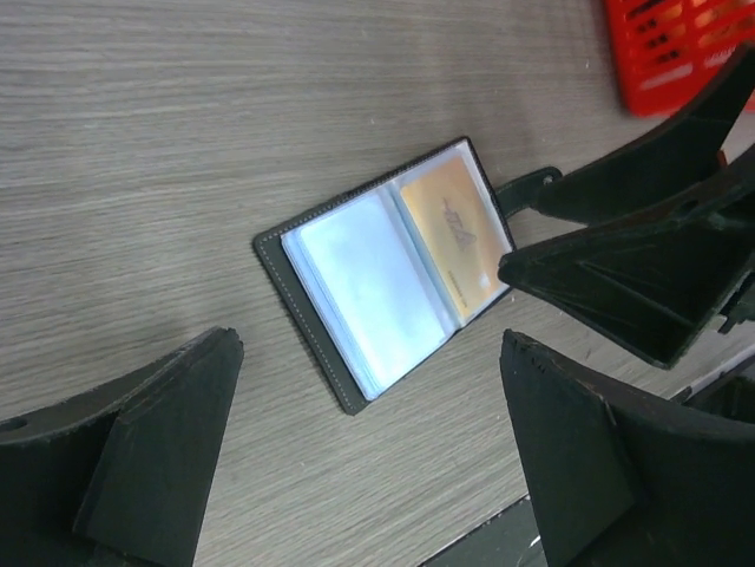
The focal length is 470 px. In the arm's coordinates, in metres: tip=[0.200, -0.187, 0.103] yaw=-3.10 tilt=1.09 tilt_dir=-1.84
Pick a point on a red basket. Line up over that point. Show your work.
Red basket: pixel (673, 44)
Spot straight below the gripper: (278, 343)
Error right in the image ≈ 0.278 m
Error up in the image ≈ 0.220 m
Image right, in the arm's axes = (cos(yaw), sin(yaw)) = (cos(-3.10), sin(-3.10)) = (-0.999, -0.042)
Image up, in the arm's axes = (-sin(yaw), cos(yaw)) = (0.042, -0.999)
Move = error right × image right + error up × image up = 0.278 × (-0.999, -0.042) + 0.220 × (0.042, -0.999) = (-0.268, -0.231) m
Goal = tip + move = (0.200, -0.187) + (-0.268, -0.231) = (-0.068, -0.418) m
Distance to move = √((-0.268)² + (-0.231)²) = 0.354 m
Lined up before moving (within 0.02 m)? 0.354 ≥ 0.02, so no
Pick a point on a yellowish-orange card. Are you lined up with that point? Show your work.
Yellowish-orange card: pixel (444, 203)
Spot straight below the gripper: (278, 343)
Error right in the image ≈ 0.094 m
Error up in the image ≈ 0.081 m
Image right, in the arm's axes = (cos(yaw), sin(yaw)) = (cos(-3.10), sin(-3.10)) = (-0.999, -0.042)
Image up, in the arm's axes = (-sin(yaw), cos(yaw)) = (0.042, -0.999)
Move = error right × image right + error up × image up = 0.094 × (-0.999, -0.042) + 0.081 × (0.042, -0.999) = (-0.091, -0.085) m
Goal = tip + move = (0.200, -0.187) + (-0.091, -0.085) = (0.109, -0.272) m
Distance to move = √((-0.091)² + (-0.085)²) = 0.125 m
Lined up (within 0.02 m)? 0.125 ≥ 0.02, so no
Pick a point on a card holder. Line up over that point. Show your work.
Card holder: pixel (347, 288)
Spot straight below the gripper: (278, 343)
Error right in the image ≈ 0.033 m
Error up in the image ≈ 0.028 m
Image right, in the arm's axes = (cos(yaw), sin(yaw)) = (cos(-3.10), sin(-3.10)) = (-0.999, -0.042)
Image up, in the arm's axes = (-sin(yaw), cos(yaw)) = (0.042, -0.999)
Move = error right × image right + error up × image up = 0.033 × (-0.999, -0.042) + 0.028 × (0.042, -0.999) = (-0.032, -0.029) m
Goal = tip + move = (0.200, -0.187) + (-0.032, -0.029) = (0.168, -0.216) m
Distance to move = √((-0.032)² + (-0.029)²) = 0.043 m
Lined up before moving (within 0.02 m)? 0.043 ≥ 0.02, so no
